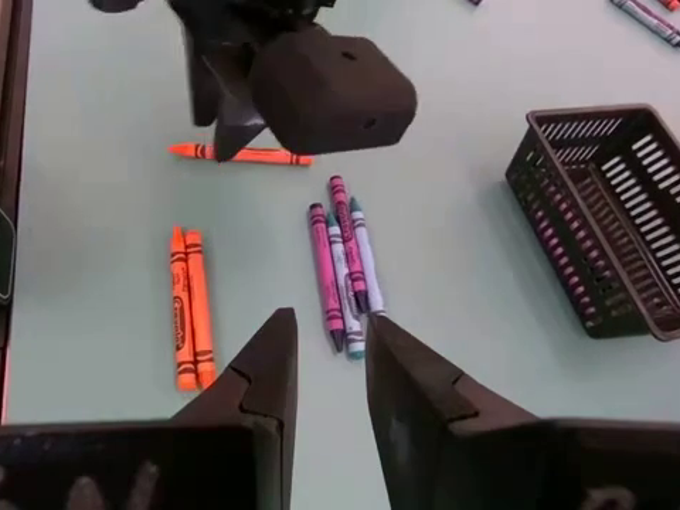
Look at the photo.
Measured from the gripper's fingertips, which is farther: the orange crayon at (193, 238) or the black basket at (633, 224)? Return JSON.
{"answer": "black basket"}
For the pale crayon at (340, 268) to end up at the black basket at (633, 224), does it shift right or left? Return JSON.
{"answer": "right"}
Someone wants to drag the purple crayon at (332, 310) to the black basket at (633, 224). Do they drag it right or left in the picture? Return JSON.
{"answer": "right"}
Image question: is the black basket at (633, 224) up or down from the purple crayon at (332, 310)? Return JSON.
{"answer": "up"}
